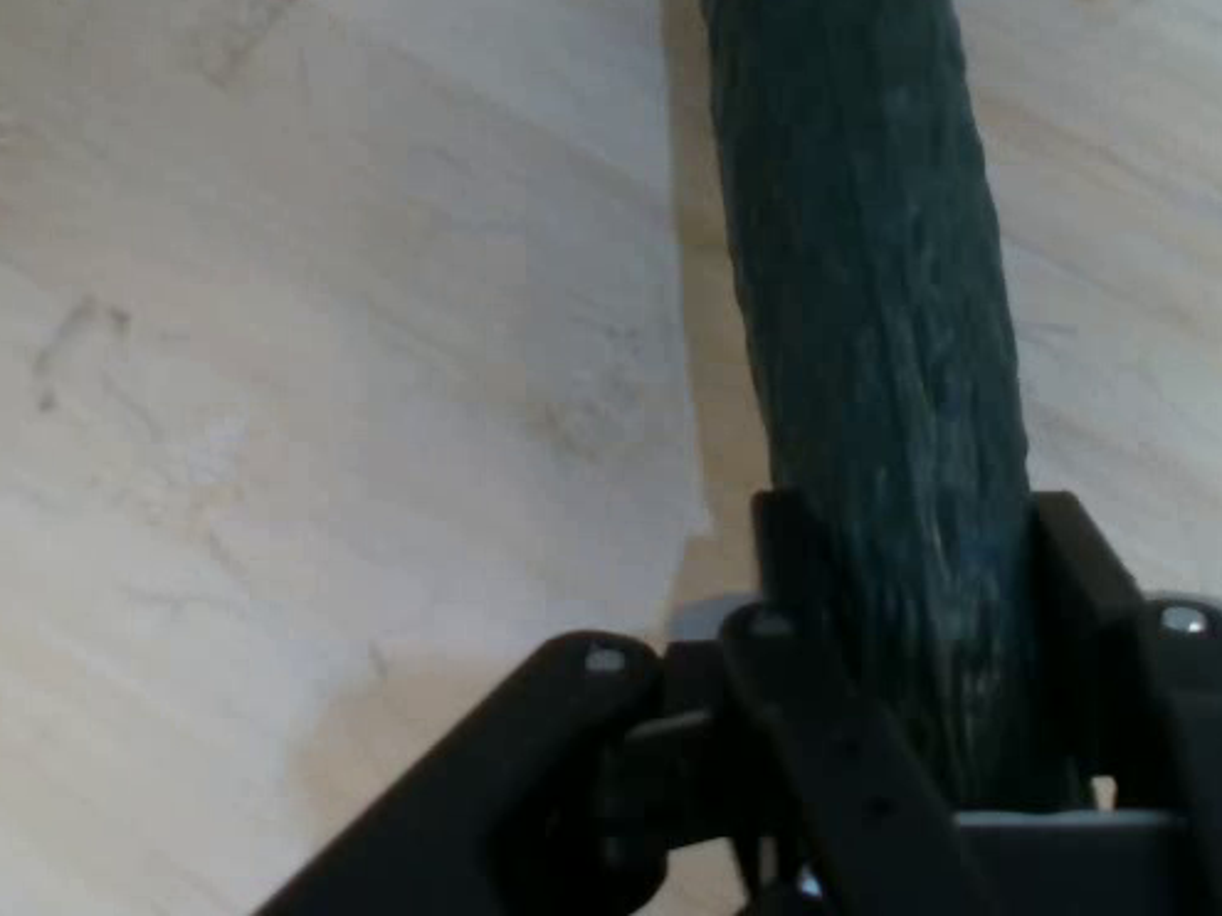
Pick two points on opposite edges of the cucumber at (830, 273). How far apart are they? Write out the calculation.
True span ≈ 3.2 cm
Edge pixels: (737, 287), (999, 249)
Span in pixels = √((999 − 737)² + (287 − 249)²) = 265 px
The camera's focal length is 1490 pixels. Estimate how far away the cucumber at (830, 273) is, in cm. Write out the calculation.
Depth = focal length × true span / span in pixels = 1490 × 3.2 / 265 = 18.0 cm
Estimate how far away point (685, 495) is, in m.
0.26
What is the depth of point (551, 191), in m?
0.28
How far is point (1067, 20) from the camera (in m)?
0.28
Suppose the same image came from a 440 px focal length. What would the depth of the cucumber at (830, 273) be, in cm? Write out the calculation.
Depth = focal length × true span / span in pixels = 440 × 3.2 / 265 = 5.3 cm
